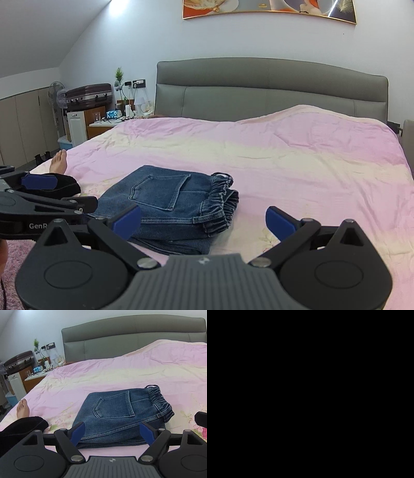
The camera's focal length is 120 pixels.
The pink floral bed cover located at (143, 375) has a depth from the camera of 70.2 centimeters.
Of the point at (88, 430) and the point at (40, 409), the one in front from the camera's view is the point at (88, 430).
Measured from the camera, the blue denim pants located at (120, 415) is 37.9 centimeters away.
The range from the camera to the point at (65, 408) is 54.1 centimeters.
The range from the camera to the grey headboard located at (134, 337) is 117.9 centimeters.
